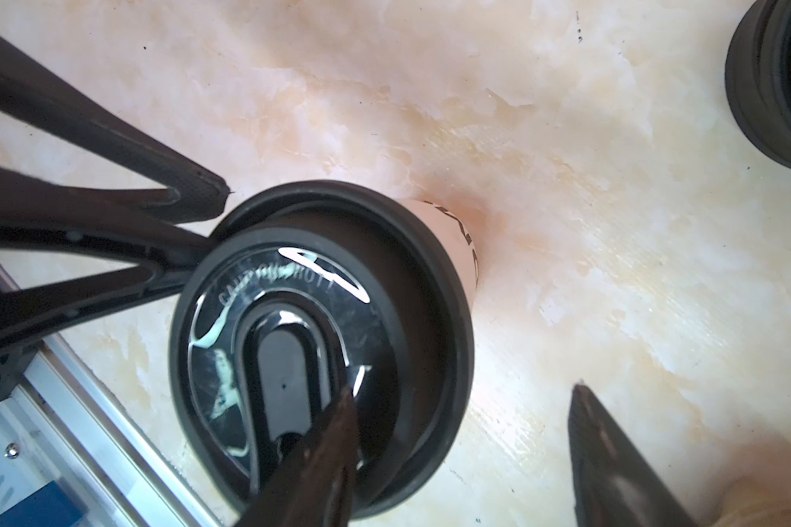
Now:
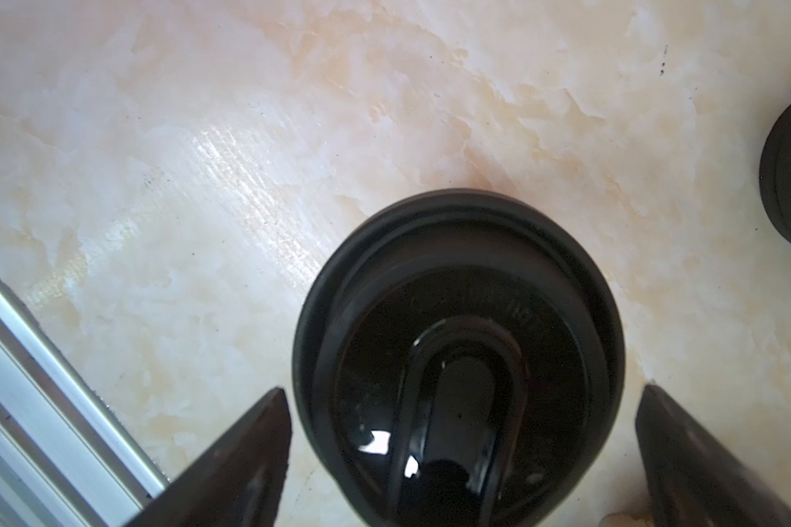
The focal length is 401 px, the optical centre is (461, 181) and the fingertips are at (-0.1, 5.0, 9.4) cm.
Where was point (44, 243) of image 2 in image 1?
[118, 342]
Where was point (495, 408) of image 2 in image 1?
[309, 370]
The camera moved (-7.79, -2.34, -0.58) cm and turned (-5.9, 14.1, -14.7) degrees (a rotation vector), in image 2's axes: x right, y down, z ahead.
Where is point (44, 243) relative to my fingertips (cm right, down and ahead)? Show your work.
Match in image 1: (118, 342)
Lens distortion: small
Without the rotation = (118, 342) rotated by (5.9, -14.1, 14.7) degrees = (-126, 207)
Disparity in x = -126 − 44 = -170 px
Pixels from centre = -126 − 461 = -587 px
Depth = (focal length × move right − pixels from centre × move ahead) / disparity = (401 × (-7.79) − (-587) × (-0.58)) / (-170) = (-3123.79 − 340.46) / (-170) = -3464.25 / (-170) = 20.4 cm
Right of the camera ≈ -21.4 cm
Down from the camera ≈ 3.0 cm
From the fingertips = (right, down, depth) − fingertips = (-21.4, 3.0, 20.4) − (-0.1, 5.0, 9.4) = (-21.3, -2.0, 11.0) cm
Between the fingers? no
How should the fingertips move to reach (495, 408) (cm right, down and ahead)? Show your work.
Match in image 1: (309, 370)
Lens distortion: small
Without the rotation = (309, 370) rotated by (5.9, -14.1, 14.7) degrees = (147, 284)
Disparity in x = 147 − 495 = -348 px
Pixels from centre = 147 − 461 = -314 px
Depth = (focal length × move right − pixels from centre × move ahead) / disparity = (401 × (-7.79) − (-314) × (-0.58)) / (-348) = (-3123.79 − 182.12) / (-348) = -3305.91 / (-348) = 9.5 cm
Right of the camera ≈ 0.8 cm
Down from the camera ≈ 5.0 cm
From the fingertips = (right, down, depth) − fingertips = (0.8, 5.0, 9.5) − (-0.1, 5.0, 9.4) = (0.9, 0.0, 0.1) cm
Between the fingers? yes
